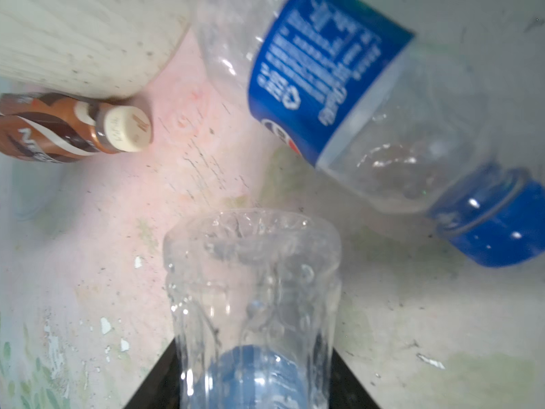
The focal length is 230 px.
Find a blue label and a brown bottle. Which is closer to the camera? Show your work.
Blue label: pixel (332, 43), depth ~ 7.7 cm
Brown bottle: pixel (55, 128), depth ~ 18.6 cm
Comparison: 7.7 < 18.6
Answer: blue label
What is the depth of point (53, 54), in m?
0.14
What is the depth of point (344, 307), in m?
0.14
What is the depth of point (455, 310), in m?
0.11
